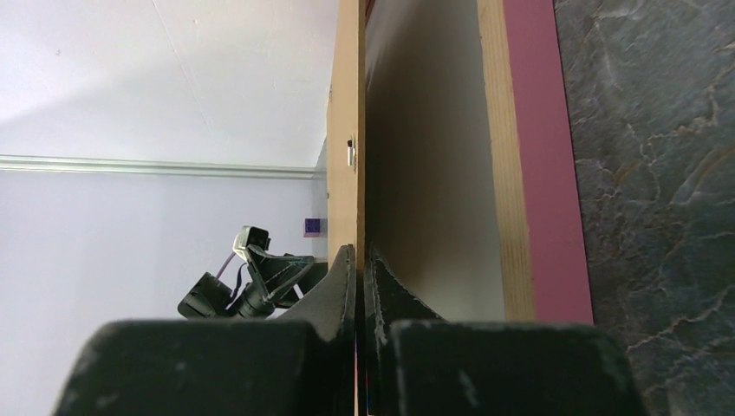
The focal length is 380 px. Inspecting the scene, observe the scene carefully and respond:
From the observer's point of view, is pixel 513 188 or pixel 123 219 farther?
pixel 123 219

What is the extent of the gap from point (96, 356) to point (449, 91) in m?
0.201

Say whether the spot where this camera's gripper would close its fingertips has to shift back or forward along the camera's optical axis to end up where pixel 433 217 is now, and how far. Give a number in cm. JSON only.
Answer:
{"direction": "forward", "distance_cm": 7.4}

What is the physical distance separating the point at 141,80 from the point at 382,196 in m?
0.479

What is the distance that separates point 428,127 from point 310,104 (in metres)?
0.475

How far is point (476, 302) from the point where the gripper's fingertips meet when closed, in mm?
63

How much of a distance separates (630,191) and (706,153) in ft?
0.065

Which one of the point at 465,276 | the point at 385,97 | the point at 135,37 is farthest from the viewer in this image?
the point at 135,37

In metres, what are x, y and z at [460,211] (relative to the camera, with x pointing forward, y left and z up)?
(0.190, -0.048, -0.001)

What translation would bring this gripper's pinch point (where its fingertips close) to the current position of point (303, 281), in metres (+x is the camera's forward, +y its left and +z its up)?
(0.393, 0.088, -0.087)

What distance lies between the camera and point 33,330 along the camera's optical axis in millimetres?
870

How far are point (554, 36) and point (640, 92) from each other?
0.043m

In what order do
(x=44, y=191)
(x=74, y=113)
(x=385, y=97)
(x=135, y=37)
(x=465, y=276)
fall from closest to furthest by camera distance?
(x=465, y=276) → (x=385, y=97) → (x=135, y=37) → (x=74, y=113) → (x=44, y=191)

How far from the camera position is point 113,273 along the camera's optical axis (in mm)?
931

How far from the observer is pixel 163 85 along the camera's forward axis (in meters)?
0.598

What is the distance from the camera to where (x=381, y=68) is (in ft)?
1.136

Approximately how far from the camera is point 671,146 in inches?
3.57

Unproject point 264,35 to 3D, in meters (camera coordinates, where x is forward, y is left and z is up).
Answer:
(0.477, 0.129, 0.223)

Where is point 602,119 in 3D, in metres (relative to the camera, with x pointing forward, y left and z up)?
(0.110, -0.070, 0.027)

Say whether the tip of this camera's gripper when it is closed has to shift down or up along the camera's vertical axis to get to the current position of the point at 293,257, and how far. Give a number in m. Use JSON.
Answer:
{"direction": "down", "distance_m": 0.054}

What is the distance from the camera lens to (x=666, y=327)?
9.1cm

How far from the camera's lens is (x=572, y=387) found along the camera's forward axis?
3.0 cm

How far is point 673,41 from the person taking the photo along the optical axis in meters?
0.091

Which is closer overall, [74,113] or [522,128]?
[522,128]

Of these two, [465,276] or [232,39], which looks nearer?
[465,276]

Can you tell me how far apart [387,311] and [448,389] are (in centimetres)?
5.1

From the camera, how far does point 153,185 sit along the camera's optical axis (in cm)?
98.8
